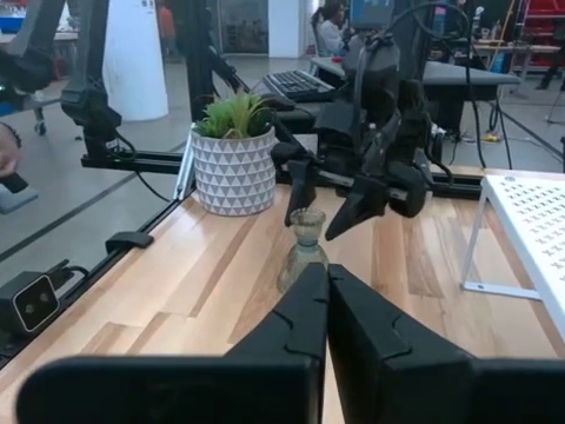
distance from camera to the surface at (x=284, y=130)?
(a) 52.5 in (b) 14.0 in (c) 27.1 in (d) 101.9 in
c
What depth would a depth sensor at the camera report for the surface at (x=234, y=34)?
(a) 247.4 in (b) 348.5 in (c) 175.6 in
c
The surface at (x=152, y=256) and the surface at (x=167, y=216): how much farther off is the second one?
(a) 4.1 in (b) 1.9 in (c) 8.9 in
a
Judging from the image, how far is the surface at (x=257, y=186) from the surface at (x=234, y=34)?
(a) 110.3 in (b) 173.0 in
b
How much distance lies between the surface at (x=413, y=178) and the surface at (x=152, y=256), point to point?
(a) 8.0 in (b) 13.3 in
b
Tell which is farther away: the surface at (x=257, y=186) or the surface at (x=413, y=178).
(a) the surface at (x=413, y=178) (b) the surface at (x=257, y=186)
b
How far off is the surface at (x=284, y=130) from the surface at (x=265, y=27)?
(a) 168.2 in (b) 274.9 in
a
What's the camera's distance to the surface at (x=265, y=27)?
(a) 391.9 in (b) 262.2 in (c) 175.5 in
c
